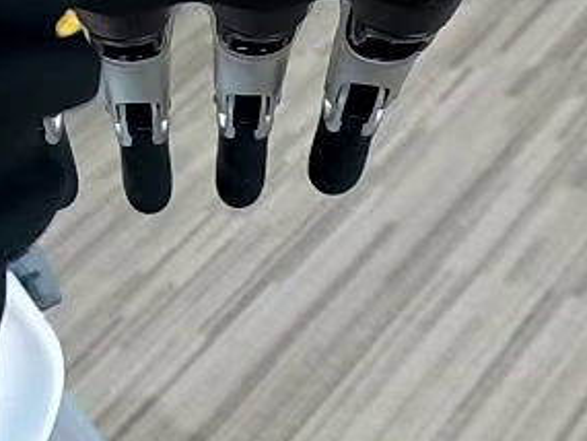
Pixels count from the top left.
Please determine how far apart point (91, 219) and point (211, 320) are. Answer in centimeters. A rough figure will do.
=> 48 centimetres
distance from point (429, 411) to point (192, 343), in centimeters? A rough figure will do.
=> 35 centimetres
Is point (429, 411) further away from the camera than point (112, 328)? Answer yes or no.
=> no
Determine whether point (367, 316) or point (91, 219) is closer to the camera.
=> point (367, 316)
